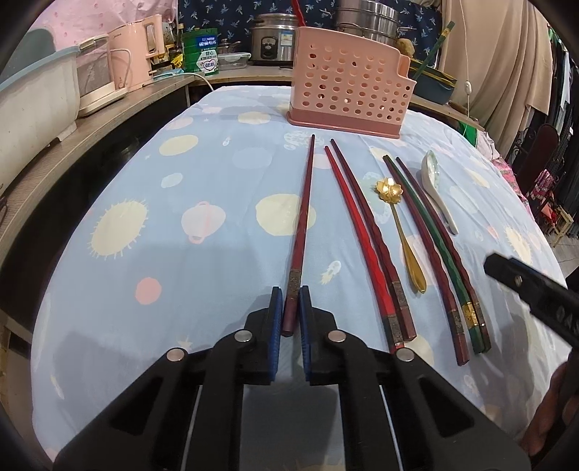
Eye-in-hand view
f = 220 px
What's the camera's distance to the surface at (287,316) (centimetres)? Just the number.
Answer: 11.4
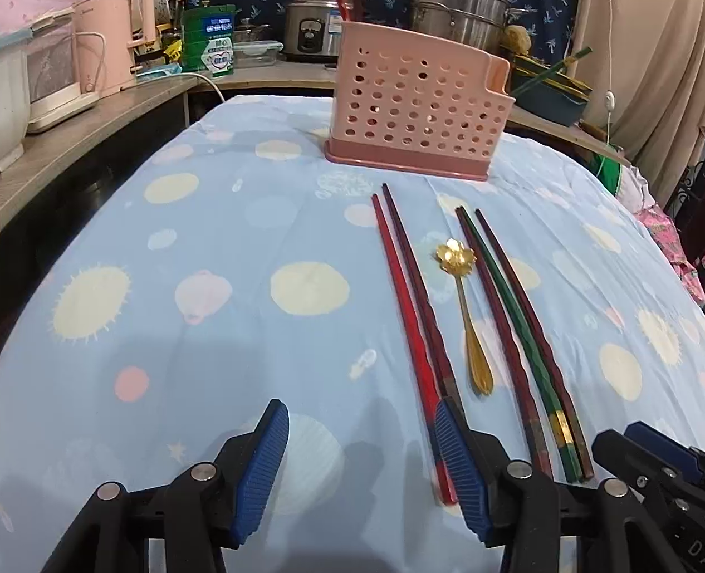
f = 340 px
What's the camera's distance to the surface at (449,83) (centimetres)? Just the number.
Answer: 27.5
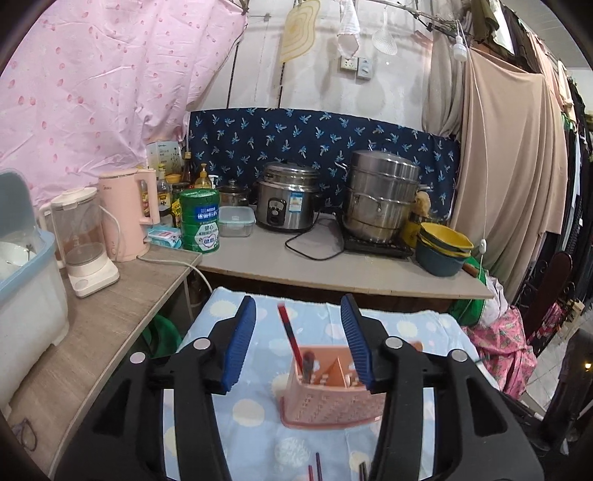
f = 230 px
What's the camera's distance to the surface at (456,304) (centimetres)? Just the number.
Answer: 79.4
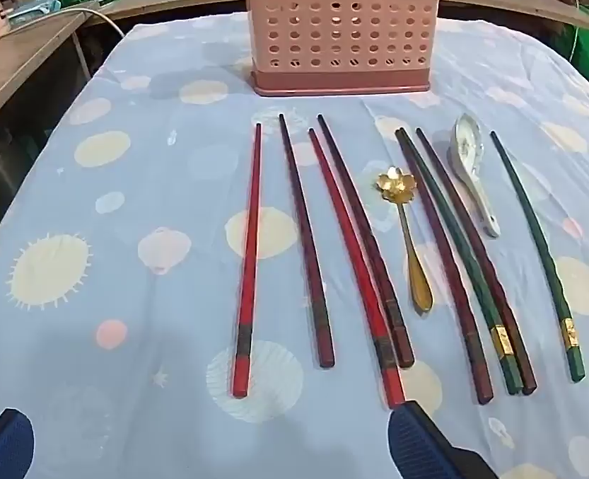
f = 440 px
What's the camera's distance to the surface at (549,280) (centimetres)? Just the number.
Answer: 25.4
